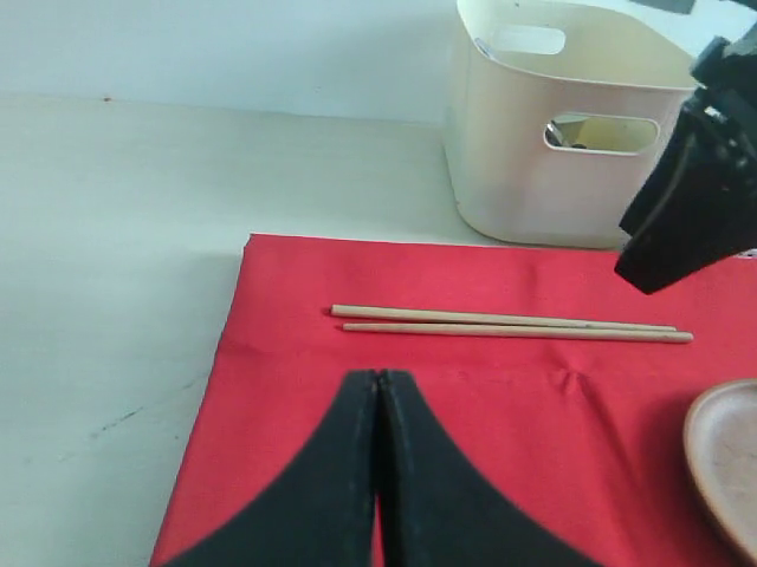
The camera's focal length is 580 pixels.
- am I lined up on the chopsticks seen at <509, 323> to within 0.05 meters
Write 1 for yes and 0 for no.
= 0
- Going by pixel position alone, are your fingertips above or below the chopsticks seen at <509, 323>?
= below
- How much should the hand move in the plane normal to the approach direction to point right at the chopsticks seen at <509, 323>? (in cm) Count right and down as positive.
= (9, 10)
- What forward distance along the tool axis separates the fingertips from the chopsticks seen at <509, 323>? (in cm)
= 24
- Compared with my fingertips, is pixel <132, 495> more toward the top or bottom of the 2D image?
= bottom
